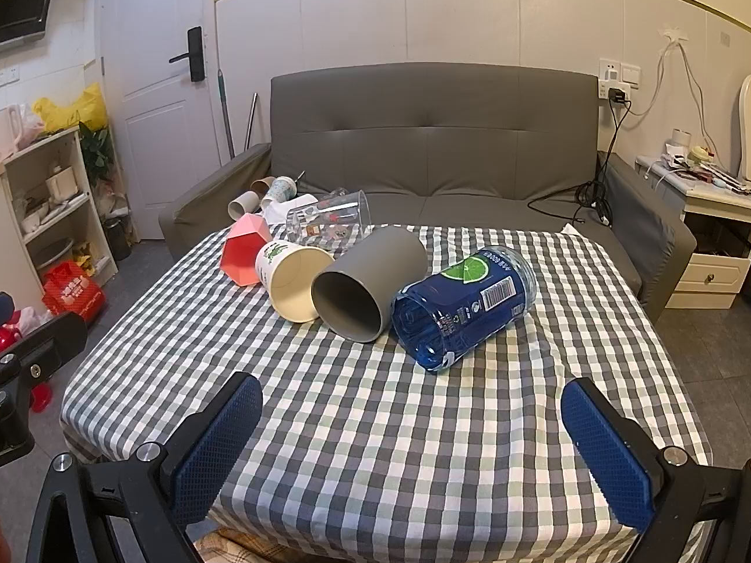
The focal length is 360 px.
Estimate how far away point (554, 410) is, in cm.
23.2
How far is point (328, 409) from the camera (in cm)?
24.1
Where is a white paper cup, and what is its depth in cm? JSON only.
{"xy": [285, 266], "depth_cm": 29.8}
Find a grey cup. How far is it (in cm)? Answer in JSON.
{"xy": [395, 253], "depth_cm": 30.9}
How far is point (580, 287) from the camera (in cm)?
36.2
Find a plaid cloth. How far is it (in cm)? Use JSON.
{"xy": [454, 477], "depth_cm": 19.5}
